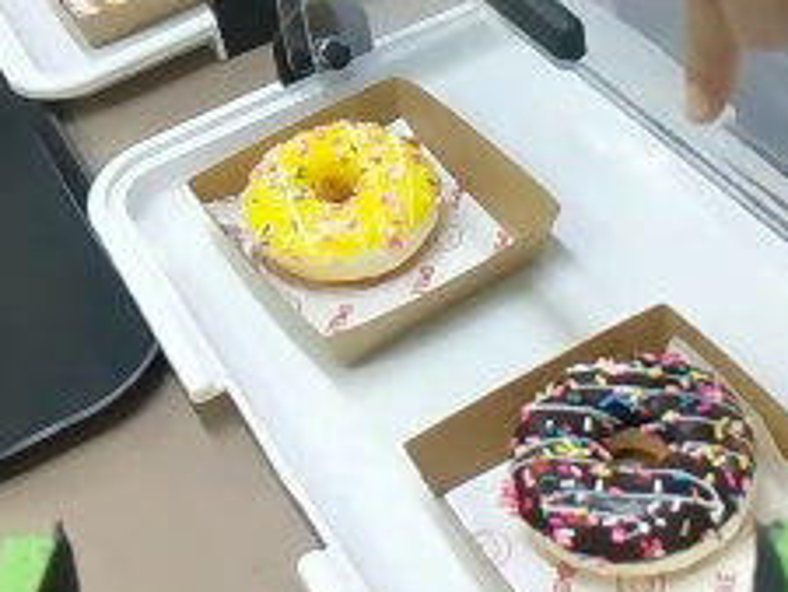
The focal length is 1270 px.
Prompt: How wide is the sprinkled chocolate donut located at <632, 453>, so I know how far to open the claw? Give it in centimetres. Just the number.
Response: 8.9

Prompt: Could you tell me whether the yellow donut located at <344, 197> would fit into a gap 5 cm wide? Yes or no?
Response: no

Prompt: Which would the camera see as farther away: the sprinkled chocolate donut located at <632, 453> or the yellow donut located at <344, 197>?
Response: yellow donut

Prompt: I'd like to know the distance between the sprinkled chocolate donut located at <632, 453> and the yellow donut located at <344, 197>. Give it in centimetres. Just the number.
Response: 21.3

